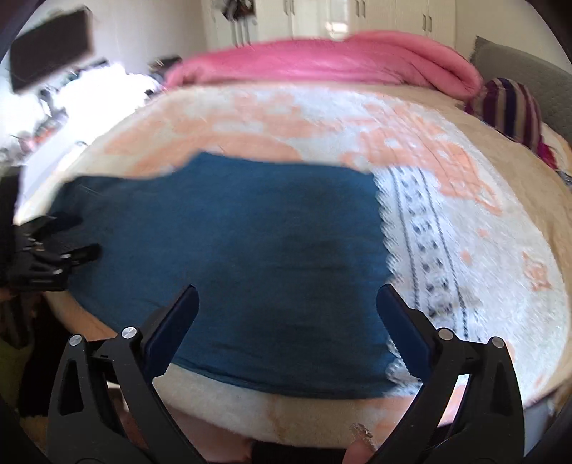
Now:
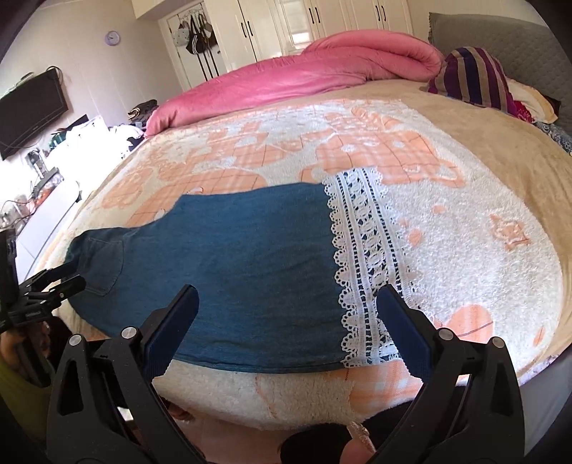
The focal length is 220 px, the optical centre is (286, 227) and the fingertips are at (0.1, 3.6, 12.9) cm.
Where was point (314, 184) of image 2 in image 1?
[363, 174]
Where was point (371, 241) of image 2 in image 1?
[431, 255]
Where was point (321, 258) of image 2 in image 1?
[371, 262]
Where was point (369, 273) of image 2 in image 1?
[428, 290]
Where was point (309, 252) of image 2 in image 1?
[357, 252]
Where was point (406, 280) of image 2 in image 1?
[470, 307]
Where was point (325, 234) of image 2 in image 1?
[375, 234]
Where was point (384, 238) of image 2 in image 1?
[445, 255]
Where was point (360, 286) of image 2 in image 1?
[417, 303]
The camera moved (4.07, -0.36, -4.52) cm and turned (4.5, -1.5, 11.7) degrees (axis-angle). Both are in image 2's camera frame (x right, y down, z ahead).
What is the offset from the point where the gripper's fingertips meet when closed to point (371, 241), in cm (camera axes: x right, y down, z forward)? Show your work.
Same point in image 1: (431, 255)
Lens distortion: too large to triangulate
Depth ≈ 18.1 cm
Right of the camera ≈ 7.4 cm
Down from the camera ≈ 1.2 cm
Offset = (right, down, depth) - fingertips = (7.4, 1.2, 18.1) - (0.1, 3.6, 12.9) = (7.3, -2.4, 5.2) cm
Would the fingertips close on that exact spot? no
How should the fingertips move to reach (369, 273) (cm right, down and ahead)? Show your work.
Same point in image 1: (428, 290)
Lens distortion: too large to triangulate
Depth ≈ 16.4 cm
Right of the camera ≈ 6.6 cm
Down from the camera ≈ 3.6 cm
Offset = (right, down, depth) - fingertips = (6.6, 3.6, 16.4) - (0.1, 3.6, 12.9) = (6.5, 0.0, 3.5) cm
Would the fingertips close on that exact spot? no
